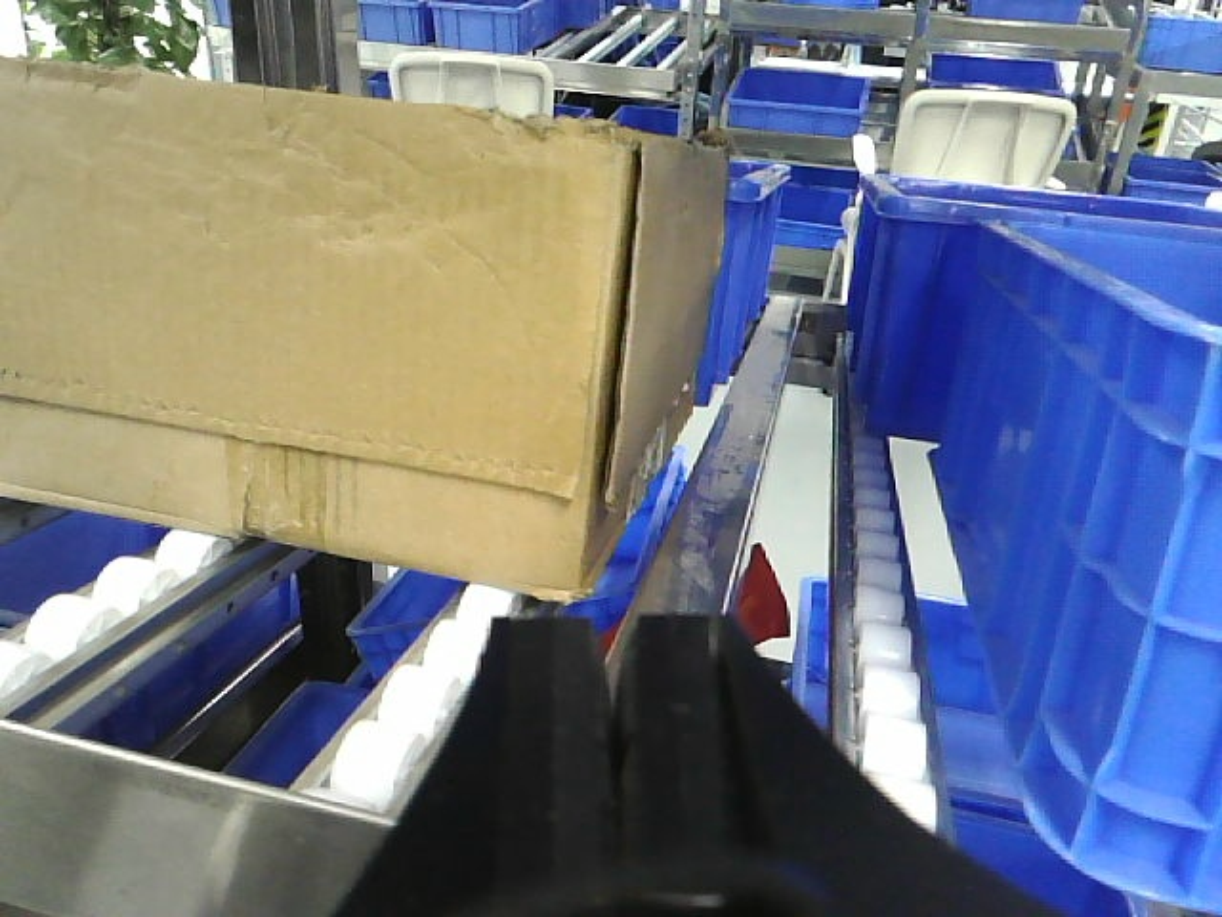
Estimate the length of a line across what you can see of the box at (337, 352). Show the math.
True size ≈ 19.4 cm
Endpoints: (316, 547), (366, 99)
Size in pixels = √((366 − 316)² + (547 − 99)²) = 451 px
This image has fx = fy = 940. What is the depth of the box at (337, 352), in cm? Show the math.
Distance = focal length × true size / size in pixels = 940 × 19.4 / 451 = 40.4 cm
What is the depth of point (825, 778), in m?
0.080
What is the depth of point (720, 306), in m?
0.690
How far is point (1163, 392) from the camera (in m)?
0.260
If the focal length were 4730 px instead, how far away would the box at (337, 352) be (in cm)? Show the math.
Distance = focal length × true size / size in pixels = 4730 × 19.4 / 451 = 203.5 cm
